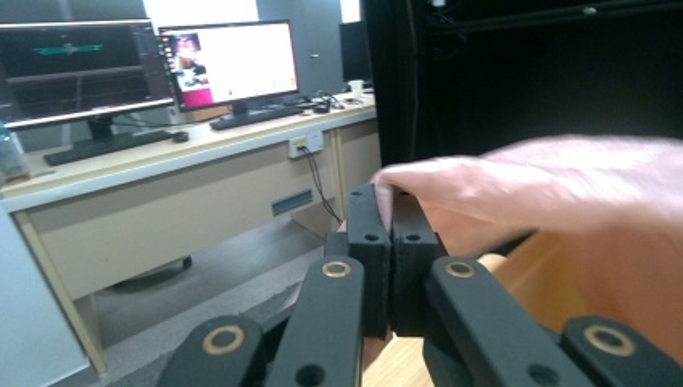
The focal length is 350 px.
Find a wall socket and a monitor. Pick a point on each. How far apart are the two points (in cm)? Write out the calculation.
Wall socket: pixel (311, 141), depth ~ 154.8 cm
Monitor: pixel (231, 60), depth ~ 160.5 cm
Difference in the image plane ~ 53.6 cm
Depth difference = 160.5 - 154.8 = 5.7 cm
Total distance = sqrt(difference in the image plane**2 + depth difference**2) = sqrt(53.6**2 + 5.7**2) = 53.9 cm
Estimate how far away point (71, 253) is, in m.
1.130
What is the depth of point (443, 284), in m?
0.069
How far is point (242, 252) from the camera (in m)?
1.951
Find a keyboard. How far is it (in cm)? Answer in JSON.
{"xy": [86, 149], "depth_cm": 131.0}
